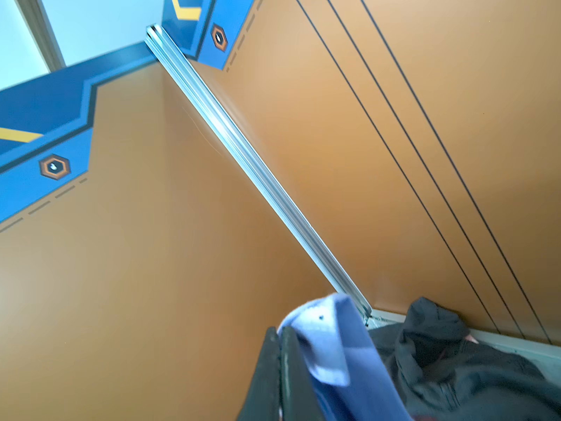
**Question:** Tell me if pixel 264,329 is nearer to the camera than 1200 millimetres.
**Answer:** yes

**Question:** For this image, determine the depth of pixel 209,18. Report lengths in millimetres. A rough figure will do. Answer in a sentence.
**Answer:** The camera sees pixel 209,18 at a depth of 457 millimetres.

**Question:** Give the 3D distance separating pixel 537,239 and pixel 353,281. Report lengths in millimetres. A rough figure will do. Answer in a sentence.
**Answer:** From pixel 537,239 to pixel 353,281 it is 460 millimetres.

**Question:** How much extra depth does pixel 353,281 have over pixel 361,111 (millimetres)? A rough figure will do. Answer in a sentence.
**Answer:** The distance from the camera to pixel 353,281 exceeds that to pixel 361,111 by 359 millimetres.

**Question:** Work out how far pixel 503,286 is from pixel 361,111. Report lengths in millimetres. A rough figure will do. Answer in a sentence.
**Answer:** Going straight from pixel 503,286 to pixel 361,111 covers 395 millimetres.

